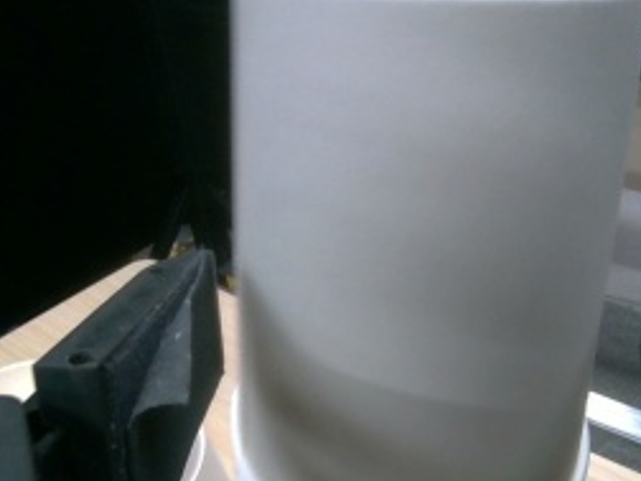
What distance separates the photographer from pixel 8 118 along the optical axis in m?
1.064

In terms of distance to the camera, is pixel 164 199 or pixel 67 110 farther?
pixel 164 199

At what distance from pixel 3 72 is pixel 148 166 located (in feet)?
1.488

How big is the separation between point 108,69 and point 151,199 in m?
0.375

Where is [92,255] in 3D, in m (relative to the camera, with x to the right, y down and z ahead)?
(-0.534, 0.036, 1.376)

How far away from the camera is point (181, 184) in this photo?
1.591 m

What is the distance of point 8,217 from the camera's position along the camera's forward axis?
1.131 metres

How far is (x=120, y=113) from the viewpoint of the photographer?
4.264ft

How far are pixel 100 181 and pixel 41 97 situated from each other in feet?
0.818

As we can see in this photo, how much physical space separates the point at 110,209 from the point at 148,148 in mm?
178

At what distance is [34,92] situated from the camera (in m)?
1.089

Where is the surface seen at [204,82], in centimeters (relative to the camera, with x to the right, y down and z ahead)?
(-29.0, -40.3, 145.2)

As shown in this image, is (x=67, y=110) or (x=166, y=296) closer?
(x=166, y=296)

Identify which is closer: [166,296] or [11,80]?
[166,296]

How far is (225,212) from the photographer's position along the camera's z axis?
164.8 centimetres

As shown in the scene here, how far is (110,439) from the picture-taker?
0.067 metres

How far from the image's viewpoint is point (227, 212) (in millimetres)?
1644
